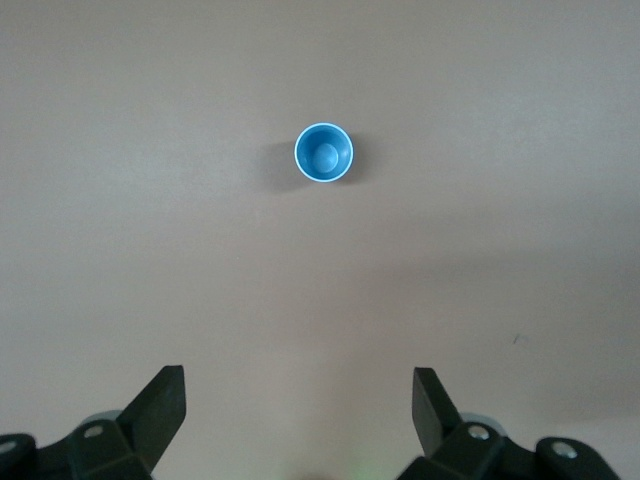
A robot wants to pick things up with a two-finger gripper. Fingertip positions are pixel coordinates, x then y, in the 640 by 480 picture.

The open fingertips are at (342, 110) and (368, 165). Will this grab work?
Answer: No

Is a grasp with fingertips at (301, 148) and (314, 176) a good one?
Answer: No

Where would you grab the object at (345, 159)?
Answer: [[293, 147], [353, 161]]

